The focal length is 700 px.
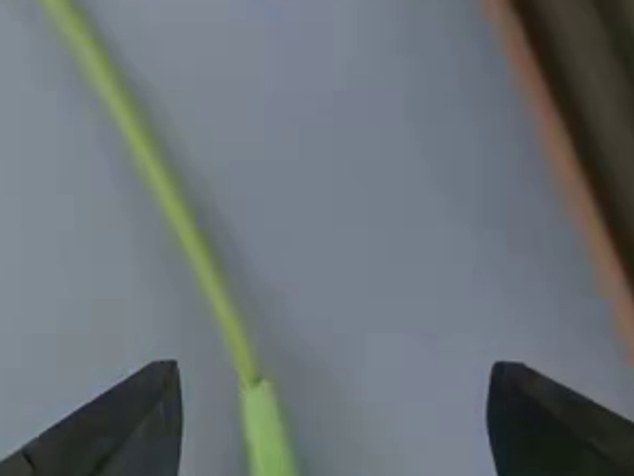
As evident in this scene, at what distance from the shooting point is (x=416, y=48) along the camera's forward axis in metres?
0.15

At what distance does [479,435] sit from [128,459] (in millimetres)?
107

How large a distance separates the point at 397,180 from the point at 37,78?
0.08 m

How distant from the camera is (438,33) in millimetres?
149

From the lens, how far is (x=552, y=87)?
0.491 ft

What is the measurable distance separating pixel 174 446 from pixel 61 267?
7.2cm

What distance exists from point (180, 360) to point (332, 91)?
0.223ft

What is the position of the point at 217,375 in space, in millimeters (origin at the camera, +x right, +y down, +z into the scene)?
(-23, 31, 157)

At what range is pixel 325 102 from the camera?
5.89 inches

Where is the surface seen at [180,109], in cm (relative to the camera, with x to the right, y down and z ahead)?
(-2.9, -2.7, 14.8)

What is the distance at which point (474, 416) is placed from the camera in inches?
6.34

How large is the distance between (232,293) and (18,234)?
0.05 metres

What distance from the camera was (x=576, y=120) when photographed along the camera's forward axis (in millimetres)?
150

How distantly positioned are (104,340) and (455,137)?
8.9 centimetres

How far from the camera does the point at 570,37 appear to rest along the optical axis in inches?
5.63

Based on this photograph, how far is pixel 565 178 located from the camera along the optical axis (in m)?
0.15

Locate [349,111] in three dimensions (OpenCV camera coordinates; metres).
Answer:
(0.007, -0.027, 0.150)

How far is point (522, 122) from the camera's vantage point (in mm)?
152
